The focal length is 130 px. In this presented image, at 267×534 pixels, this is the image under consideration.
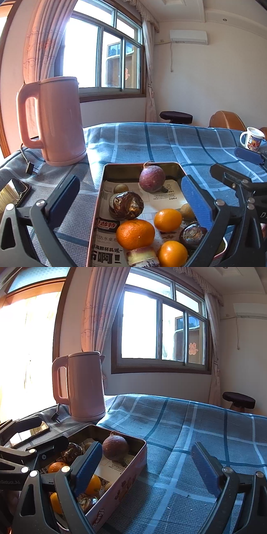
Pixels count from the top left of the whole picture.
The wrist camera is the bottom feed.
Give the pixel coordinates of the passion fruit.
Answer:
[115, 447]

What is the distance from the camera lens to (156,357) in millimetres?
1474

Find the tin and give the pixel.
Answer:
[124,480]

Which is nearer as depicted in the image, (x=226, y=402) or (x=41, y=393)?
(x=41, y=393)

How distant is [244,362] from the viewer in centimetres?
156.1

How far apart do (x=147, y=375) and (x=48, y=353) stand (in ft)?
3.444

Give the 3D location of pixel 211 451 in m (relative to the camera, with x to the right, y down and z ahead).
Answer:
(0.176, 0.115, 0.232)

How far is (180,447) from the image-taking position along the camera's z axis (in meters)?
0.258

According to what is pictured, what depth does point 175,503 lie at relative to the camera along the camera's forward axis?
0.420 feet

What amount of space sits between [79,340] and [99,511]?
3.820 feet

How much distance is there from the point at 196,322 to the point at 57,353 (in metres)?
2.139

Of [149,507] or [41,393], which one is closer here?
[149,507]

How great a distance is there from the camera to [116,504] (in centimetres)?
12.9

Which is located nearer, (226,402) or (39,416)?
(39,416)

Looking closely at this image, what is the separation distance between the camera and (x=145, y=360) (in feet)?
4.511

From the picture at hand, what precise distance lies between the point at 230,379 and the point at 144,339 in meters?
1.824

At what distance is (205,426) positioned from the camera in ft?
1.040

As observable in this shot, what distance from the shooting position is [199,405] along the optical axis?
370mm

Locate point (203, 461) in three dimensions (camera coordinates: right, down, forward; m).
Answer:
(0.051, 0.045, 0.075)
